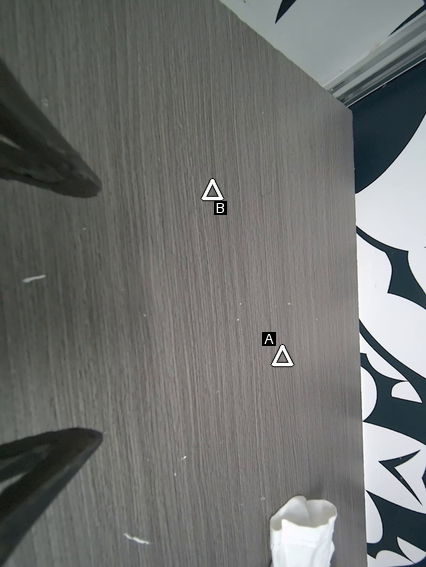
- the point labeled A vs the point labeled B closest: point labeled B
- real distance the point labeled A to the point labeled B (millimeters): 180
